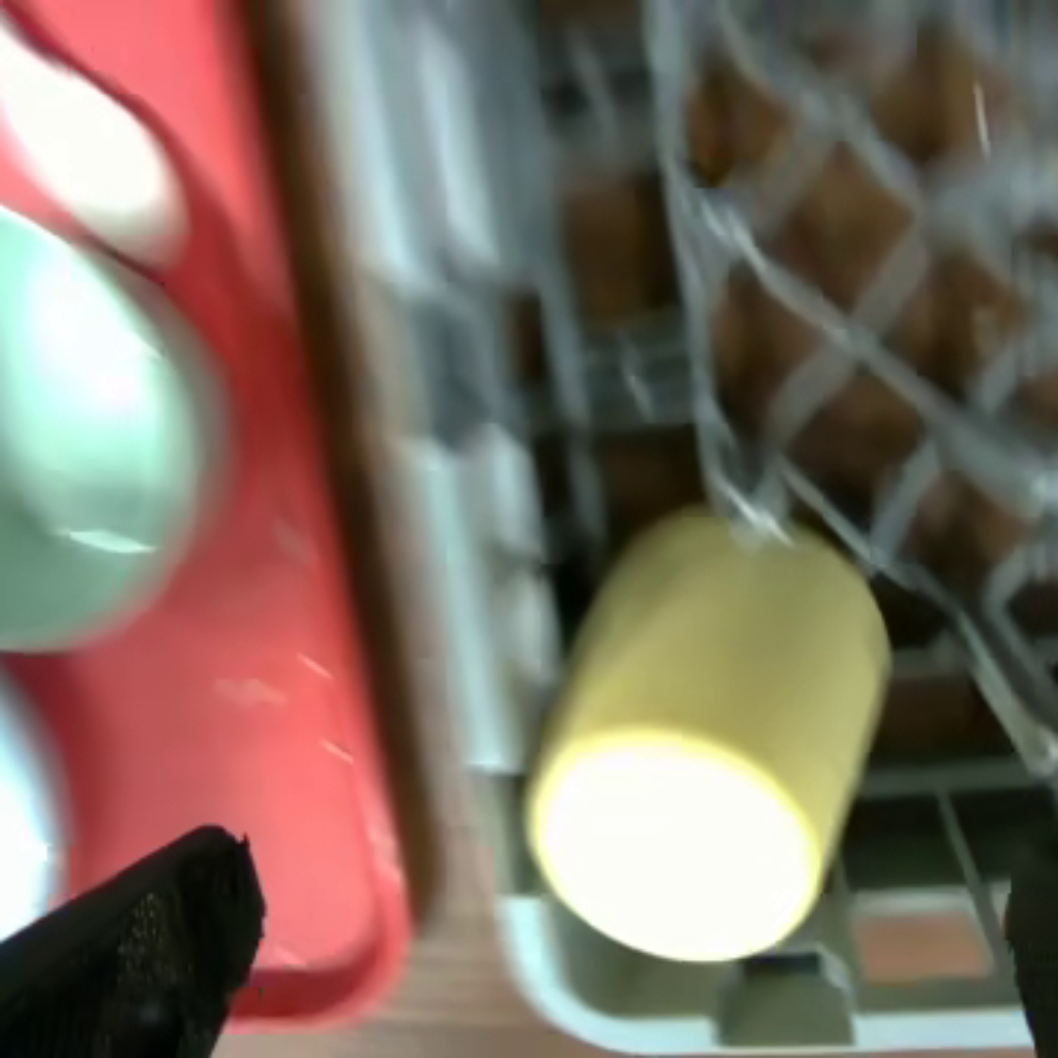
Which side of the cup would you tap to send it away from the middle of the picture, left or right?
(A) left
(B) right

A

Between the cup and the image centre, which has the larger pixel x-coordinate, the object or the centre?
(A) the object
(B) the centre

A

